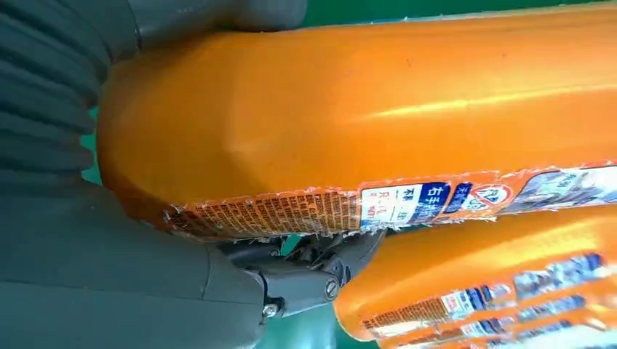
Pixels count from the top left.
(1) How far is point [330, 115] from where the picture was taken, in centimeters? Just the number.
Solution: 8.9
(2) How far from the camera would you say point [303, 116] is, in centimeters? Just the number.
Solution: 9.0
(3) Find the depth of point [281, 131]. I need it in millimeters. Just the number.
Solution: 91
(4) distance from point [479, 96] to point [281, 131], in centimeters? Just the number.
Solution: 5.7
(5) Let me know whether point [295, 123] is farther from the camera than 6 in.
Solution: No.
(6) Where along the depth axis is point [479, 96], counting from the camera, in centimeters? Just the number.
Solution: 8.8
